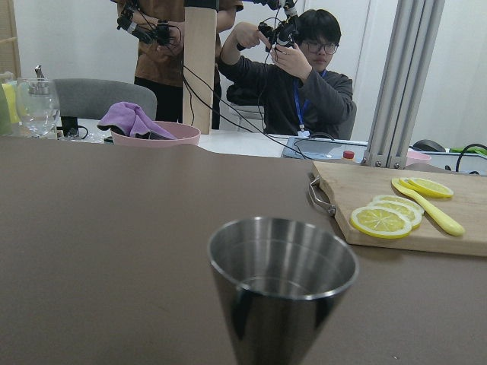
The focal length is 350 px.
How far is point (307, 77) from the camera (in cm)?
127.7
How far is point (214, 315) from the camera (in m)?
0.251
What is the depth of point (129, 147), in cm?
62.3
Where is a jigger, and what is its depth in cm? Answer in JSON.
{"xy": [283, 271], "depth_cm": 13.5}
